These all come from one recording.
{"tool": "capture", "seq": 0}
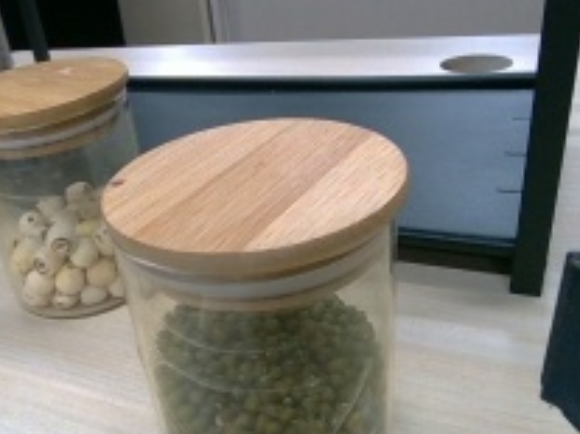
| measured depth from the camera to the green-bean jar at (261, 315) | 12.0 cm |
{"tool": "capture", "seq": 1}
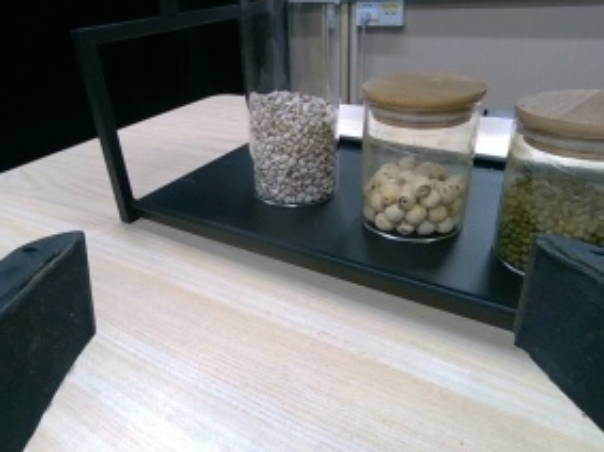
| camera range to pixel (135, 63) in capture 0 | 61.2 cm |
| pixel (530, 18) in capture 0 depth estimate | 171.7 cm |
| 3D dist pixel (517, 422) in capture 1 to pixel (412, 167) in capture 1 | 13.4 cm |
